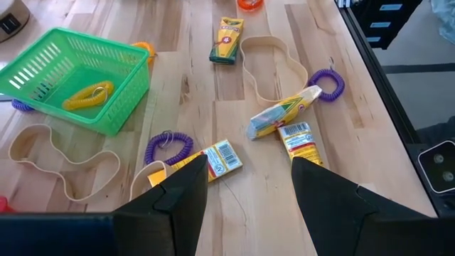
Tell me the sideways offset of the green basket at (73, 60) relative to the end effector. Roughly is fine. Spell it out. nine inches to the left
please estimate depth for the yellow crayon pack at (223, 52)
Roughly is fine. Spell it out. thirteen inches
Before approaching the yellow crayon pack at (223, 52), how far must I move horizontally and vertically to be lined up? Roughly is fine. Spell it out. one inch to the left, two inches up
How deep is the green basket relative to the fingertips, in the gripper's pointing direction? Roughly is fine. Spell it out. ten inches
How far to go forward till I'm level with the yellow coil at (82, 99)? Roughly is fine. Spell it out. eight inches
